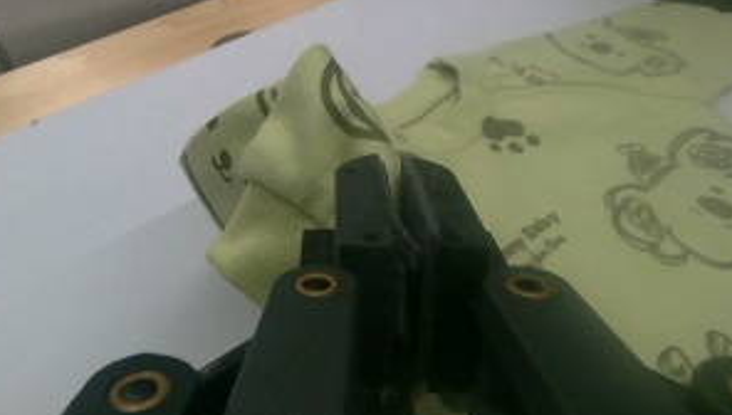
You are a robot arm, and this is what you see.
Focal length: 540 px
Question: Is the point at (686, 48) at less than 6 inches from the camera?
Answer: No.

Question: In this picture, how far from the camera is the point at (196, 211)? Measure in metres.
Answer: The depth is 0.240 metres.

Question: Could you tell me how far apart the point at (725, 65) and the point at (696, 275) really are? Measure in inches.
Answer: It comes to 7.2 inches.

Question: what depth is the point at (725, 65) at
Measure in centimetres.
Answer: Somewhere near 33.7 centimetres.

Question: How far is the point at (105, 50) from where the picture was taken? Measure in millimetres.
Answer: I'd say 373 millimetres.

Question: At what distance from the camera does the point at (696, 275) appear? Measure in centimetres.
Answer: Maybe 22.3 centimetres.

